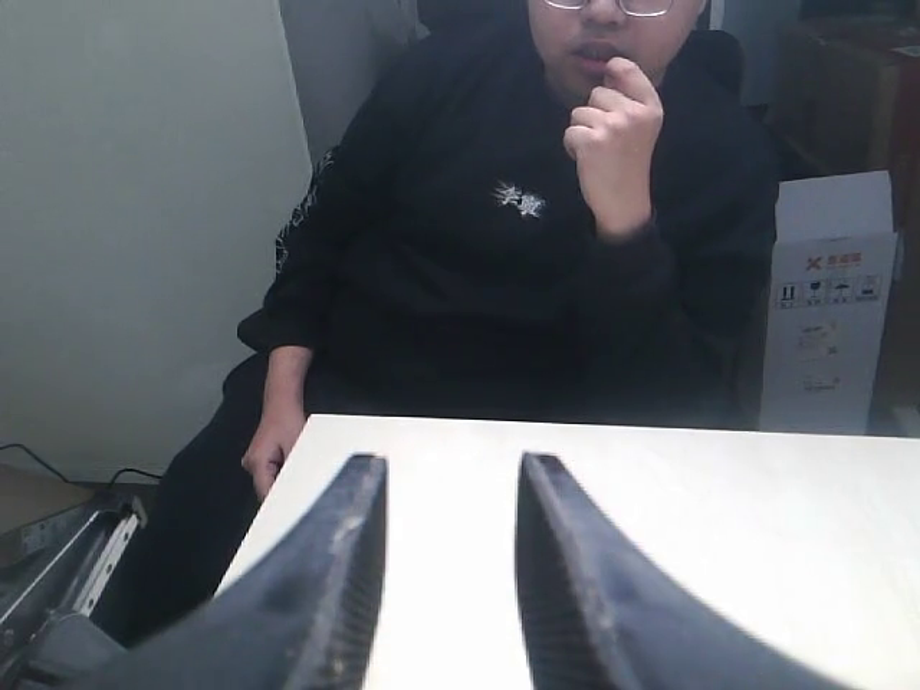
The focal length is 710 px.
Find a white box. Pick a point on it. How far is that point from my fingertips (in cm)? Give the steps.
Where the fingertips would meet: pixel (454, 502), depth: about 12.0 cm
White box: pixel (835, 226), depth: about 132.6 cm
Forward = object depth - fingertip depth = 132.6 - 12.0 = 120.6 cm
Right of the fingertips: about 70.1 cm
Down from the fingertips: about -19.5 cm
Distance = sqrt(forward^2 + right^2 + down^2) = sqrt(120.6^2 + 70.1^2 + (-19.5)^2) = 140.8 cm
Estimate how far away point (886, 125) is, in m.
1.337
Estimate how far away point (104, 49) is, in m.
1.136
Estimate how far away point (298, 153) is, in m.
1.213
